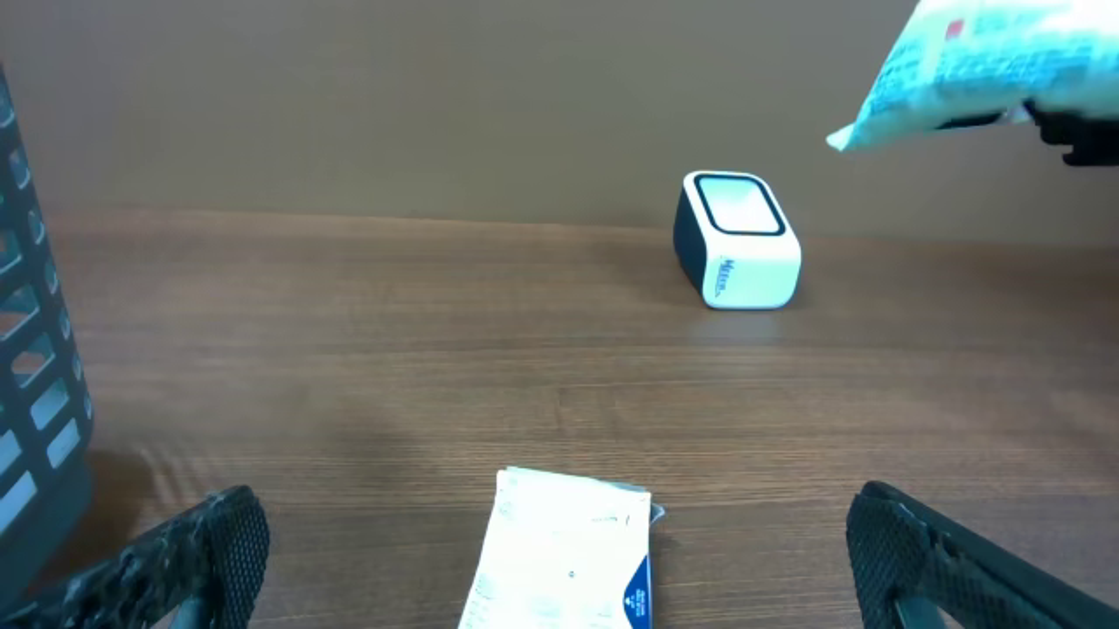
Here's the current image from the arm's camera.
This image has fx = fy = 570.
[request] In the picture, is the scanner further left or further right than the white packet? Answer in JSON.
[reply] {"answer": "right"}
[request] Is the scanner narrower than 7 centimetres or not? Answer in JSON.
[reply] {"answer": false}
[request] Does moving the white packet to where the scanner is mean moving it farther from the camera or closer to the camera? Answer in JSON.
[reply] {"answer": "farther"}
[request] To bring the white packet over to the scanner, does the robot need to move it down or up in the image? Answer in JSON.
[reply] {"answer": "up"}
